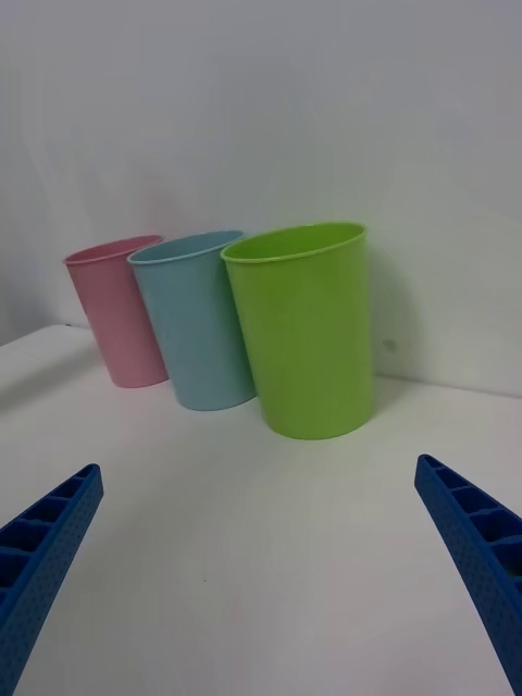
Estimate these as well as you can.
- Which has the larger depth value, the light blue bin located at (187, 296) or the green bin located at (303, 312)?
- the light blue bin
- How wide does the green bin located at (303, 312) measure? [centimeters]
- 14 cm
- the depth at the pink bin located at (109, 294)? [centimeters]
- 64 cm
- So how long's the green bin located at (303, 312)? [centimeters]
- 27 cm
